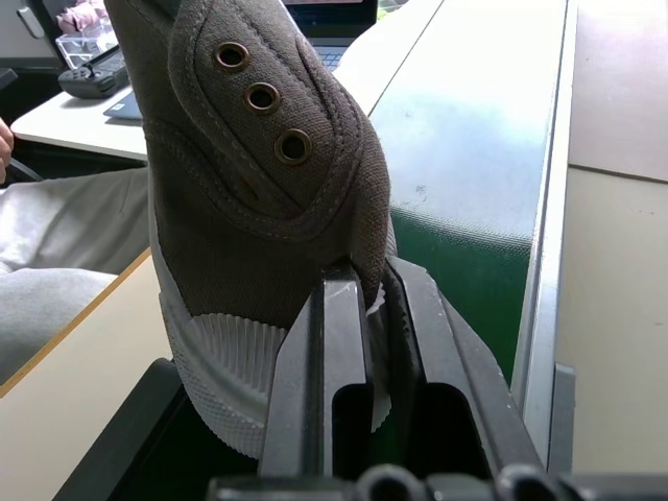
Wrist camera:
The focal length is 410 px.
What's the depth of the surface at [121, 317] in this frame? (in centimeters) 21.2 cm
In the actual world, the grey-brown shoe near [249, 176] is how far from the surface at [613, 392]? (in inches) 6.5 in
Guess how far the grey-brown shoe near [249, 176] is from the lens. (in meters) 0.095 m
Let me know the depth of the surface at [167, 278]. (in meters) 0.113 m
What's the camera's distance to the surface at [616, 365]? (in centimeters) 16.8 cm
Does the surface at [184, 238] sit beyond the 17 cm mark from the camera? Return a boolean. false
